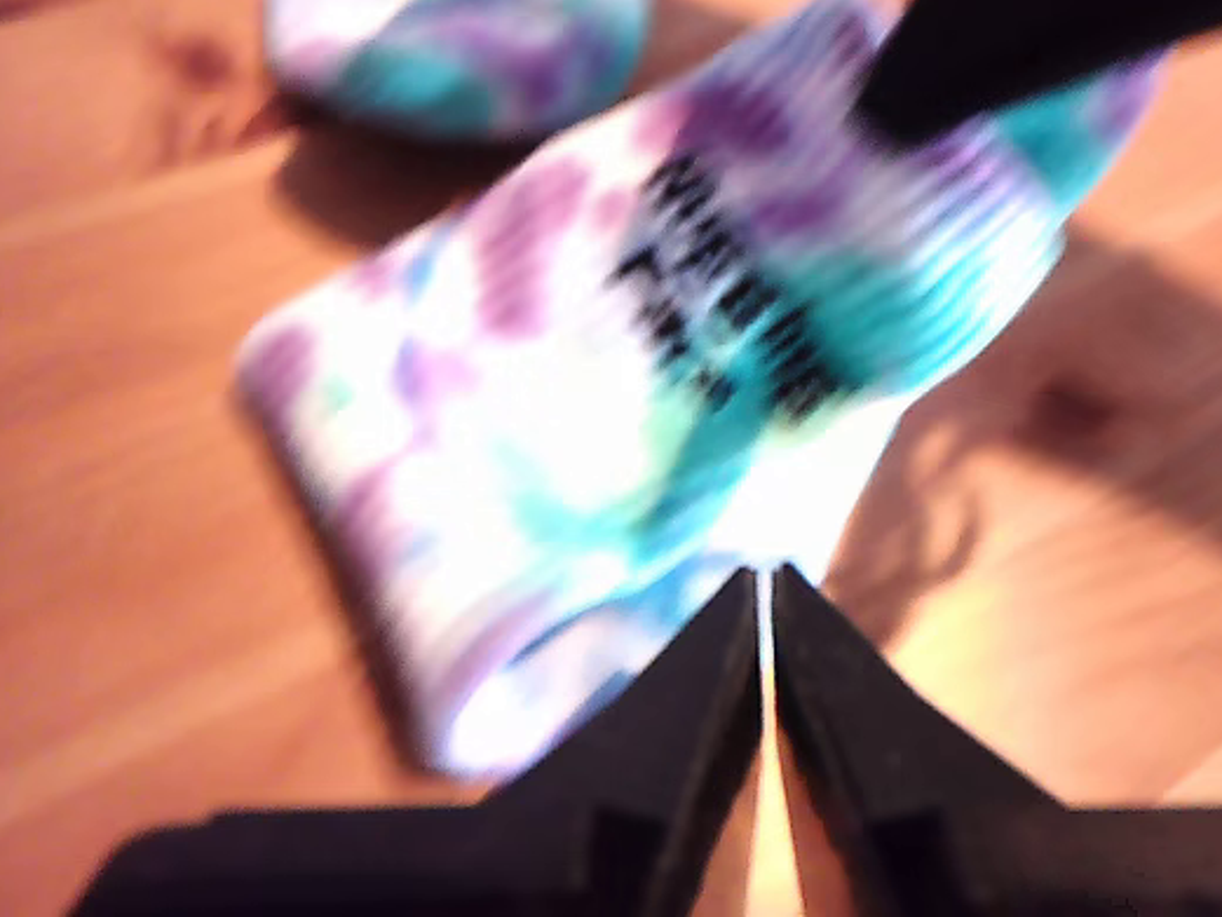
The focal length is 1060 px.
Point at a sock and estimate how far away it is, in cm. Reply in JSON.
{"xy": [627, 378], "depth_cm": 18.4}
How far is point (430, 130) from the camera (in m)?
0.199
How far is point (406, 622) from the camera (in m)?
0.152
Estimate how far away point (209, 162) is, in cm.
20.6
